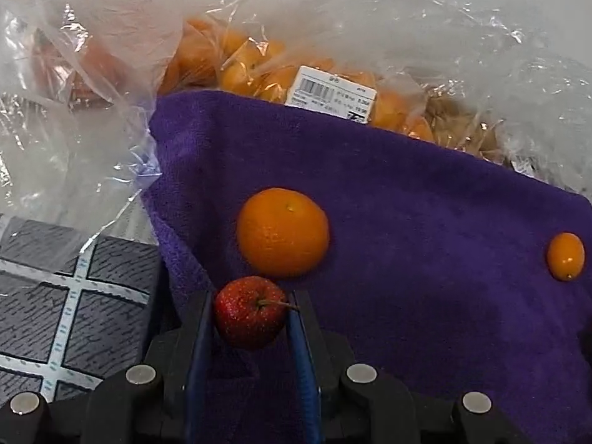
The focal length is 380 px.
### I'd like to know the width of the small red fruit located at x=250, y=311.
Maybe 0.021 m.

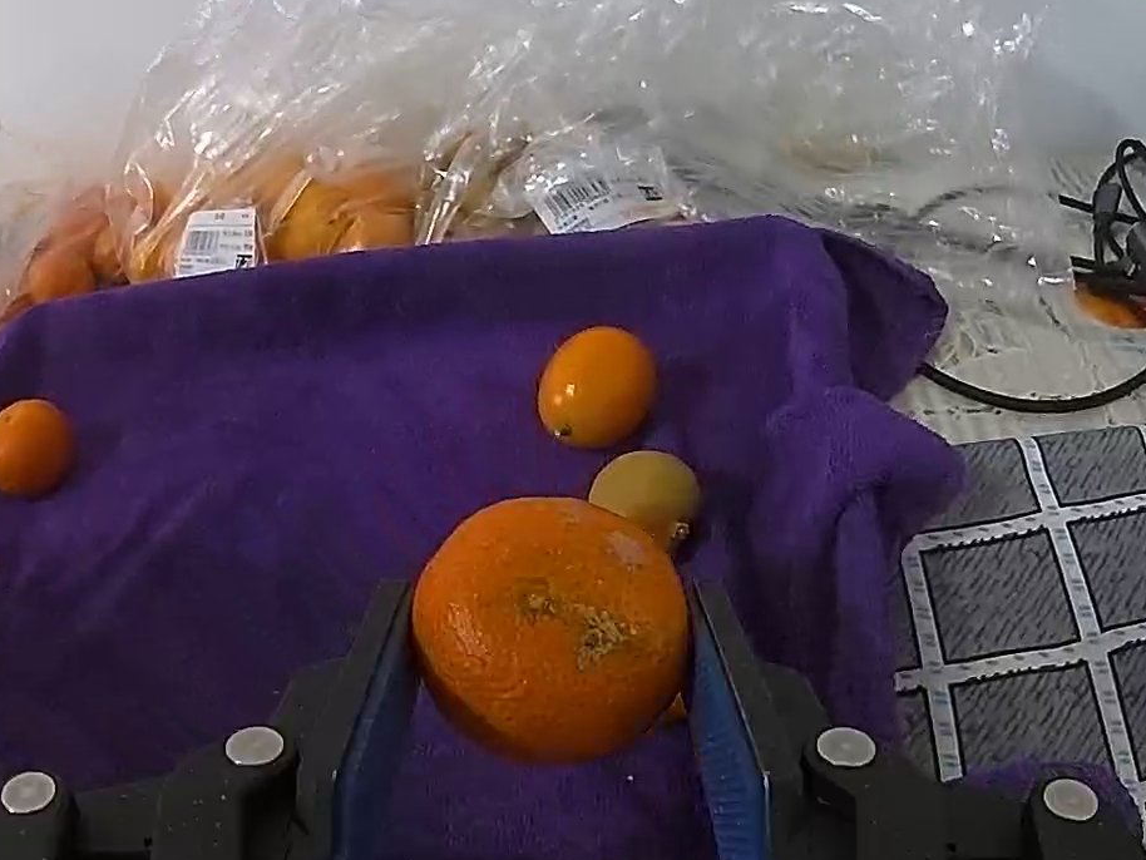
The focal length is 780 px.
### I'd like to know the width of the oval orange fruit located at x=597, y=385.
Maybe 0.032 m.

